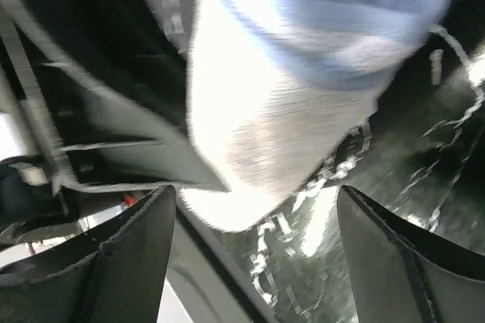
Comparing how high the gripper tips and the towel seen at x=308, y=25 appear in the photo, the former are lower.
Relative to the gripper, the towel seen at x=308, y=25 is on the right.
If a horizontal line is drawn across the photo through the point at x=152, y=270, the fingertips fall above it.
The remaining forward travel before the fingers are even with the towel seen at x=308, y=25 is 1 centimeter.
